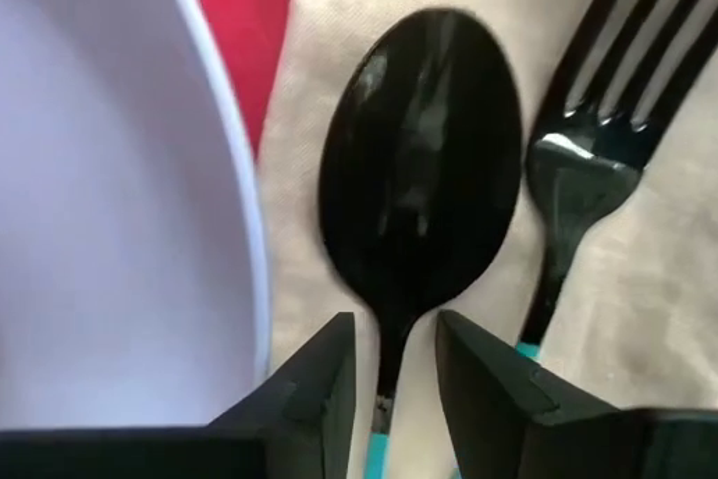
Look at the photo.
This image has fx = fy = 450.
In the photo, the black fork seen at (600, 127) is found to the right of the gripper.
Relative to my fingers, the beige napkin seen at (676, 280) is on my right.
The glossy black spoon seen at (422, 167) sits 1.5 in from the gripper's fingertips.
